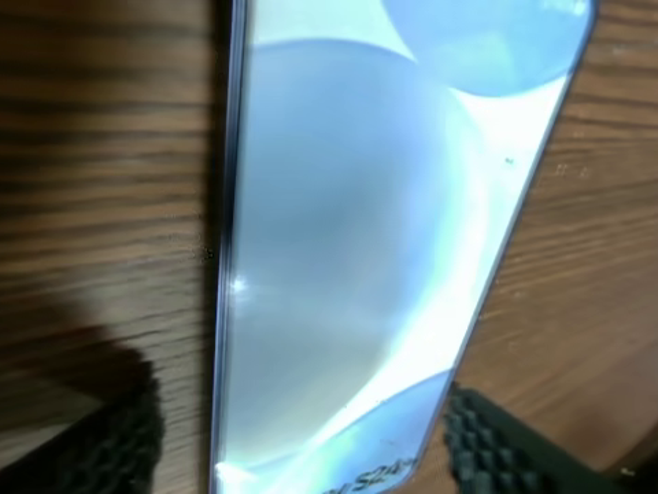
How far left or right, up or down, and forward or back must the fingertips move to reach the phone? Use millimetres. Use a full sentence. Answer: In gripper coordinates, the offset from the fingertips to the phone is 16mm to the right, 62mm up and 8mm forward.
